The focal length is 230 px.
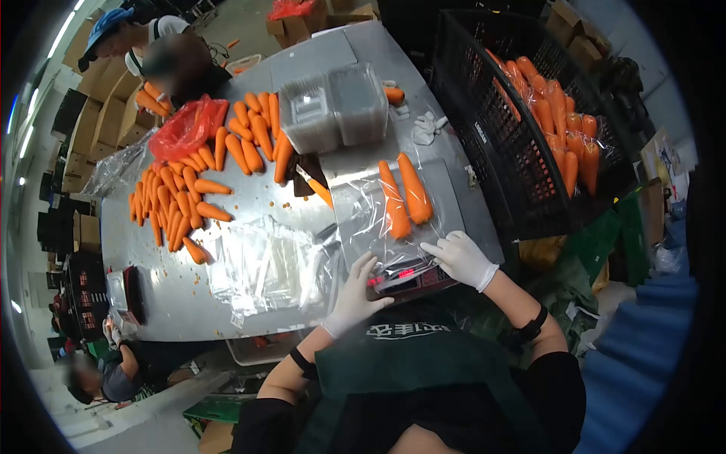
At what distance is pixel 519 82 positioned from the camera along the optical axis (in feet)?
1.49

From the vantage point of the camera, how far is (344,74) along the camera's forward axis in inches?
21.28

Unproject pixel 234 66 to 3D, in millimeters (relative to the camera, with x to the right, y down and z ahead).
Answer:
(-1109, -1504, 1630)

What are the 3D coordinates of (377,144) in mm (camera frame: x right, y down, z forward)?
(80, -240, 667)

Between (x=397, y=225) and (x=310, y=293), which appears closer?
(x=397, y=225)

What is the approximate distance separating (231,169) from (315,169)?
0.35m

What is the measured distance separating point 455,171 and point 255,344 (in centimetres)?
163.9

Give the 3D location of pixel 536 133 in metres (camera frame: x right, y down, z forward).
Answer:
(0.343, -0.167, 0.301)

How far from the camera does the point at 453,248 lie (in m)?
0.42

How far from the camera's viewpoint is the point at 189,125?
863mm

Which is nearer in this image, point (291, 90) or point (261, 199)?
point (291, 90)

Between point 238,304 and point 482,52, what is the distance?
99.0 cm

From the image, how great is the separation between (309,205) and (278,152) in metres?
0.20

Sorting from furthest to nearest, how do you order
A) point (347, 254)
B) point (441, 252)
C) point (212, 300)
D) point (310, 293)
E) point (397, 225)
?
1. point (212, 300)
2. point (310, 293)
3. point (347, 254)
4. point (397, 225)
5. point (441, 252)

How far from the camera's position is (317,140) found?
23.87 inches

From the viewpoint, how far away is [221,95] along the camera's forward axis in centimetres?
86.7

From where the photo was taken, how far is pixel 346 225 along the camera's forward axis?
0.56 m

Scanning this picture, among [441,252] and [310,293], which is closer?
[441,252]

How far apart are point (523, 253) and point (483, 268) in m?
1.27

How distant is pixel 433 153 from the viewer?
0.64 metres

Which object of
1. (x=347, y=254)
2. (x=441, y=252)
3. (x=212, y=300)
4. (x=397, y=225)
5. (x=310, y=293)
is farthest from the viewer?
(x=212, y=300)

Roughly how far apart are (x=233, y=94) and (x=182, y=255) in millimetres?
726

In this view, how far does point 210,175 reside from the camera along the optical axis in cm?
79.6
